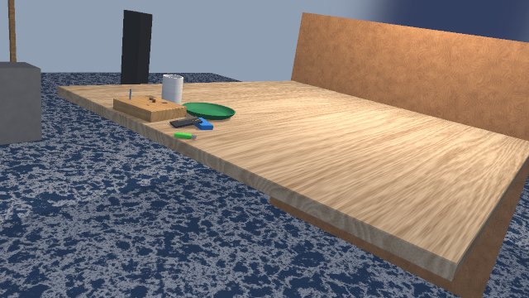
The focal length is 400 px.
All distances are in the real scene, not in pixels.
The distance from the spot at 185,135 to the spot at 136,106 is 7.5 inches.
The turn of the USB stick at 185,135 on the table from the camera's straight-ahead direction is 80°.
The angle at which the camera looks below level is 17°.
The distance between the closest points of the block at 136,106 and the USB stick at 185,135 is 4.4 inches.
